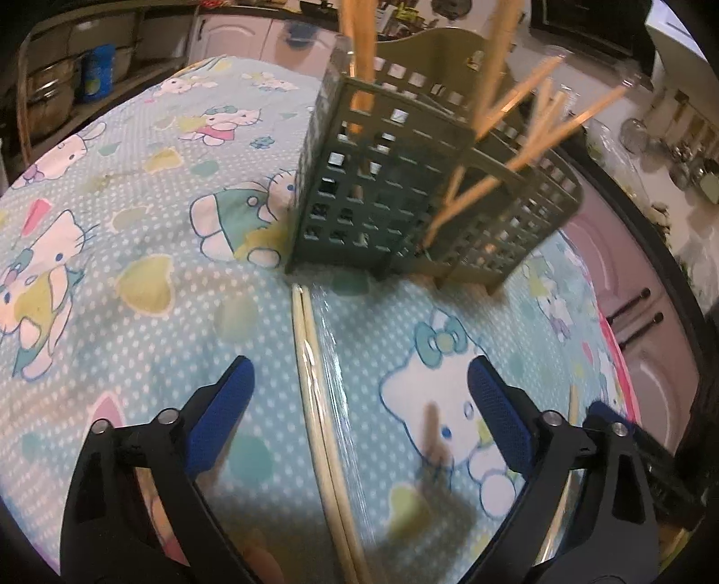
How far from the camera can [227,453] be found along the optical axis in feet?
0.28

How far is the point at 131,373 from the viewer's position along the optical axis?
0.09 meters

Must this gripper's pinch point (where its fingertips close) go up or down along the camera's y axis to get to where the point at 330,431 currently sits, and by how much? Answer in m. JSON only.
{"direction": "down", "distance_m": 0.028}

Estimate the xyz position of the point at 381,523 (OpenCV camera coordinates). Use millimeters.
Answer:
(10, 105, 89)

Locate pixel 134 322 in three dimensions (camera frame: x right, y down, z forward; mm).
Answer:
(-106, 17, 98)

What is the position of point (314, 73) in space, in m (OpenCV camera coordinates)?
(-0.243, -1.167, 1.181)

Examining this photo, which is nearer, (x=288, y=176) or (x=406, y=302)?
(x=406, y=302)

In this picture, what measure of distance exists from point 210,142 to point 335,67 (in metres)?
0.16

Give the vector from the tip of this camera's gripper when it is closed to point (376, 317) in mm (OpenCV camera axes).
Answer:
(10, -17, 26)

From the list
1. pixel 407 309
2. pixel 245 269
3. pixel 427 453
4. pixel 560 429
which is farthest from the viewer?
pixel 407 309

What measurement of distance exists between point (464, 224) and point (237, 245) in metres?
0.13

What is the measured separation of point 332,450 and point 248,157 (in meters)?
0.22

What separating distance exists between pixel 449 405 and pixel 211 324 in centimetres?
13.1

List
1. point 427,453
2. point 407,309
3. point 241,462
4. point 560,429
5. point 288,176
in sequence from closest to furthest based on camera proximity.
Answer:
1. point 560,429
2. point 241,462
3. point 427,453
4. point 407,309
5. point 288,176

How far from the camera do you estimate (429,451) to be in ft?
0.39

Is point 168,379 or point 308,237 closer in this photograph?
point 168,379

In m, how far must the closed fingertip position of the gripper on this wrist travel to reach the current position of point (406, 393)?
0.03

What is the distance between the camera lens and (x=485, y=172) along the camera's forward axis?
4.82 inches

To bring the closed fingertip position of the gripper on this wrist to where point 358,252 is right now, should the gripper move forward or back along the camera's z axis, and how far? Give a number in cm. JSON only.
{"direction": "forward", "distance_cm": 3.0}

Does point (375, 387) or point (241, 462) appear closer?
point (241, 462)

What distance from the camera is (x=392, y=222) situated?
0.475 feet

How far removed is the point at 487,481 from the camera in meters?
0.12

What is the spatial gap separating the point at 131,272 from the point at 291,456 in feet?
0.40

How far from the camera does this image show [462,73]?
0.13 meters

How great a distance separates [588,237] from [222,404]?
2.246 feet

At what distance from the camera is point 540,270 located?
0.28 m

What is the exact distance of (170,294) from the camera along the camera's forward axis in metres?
0.11
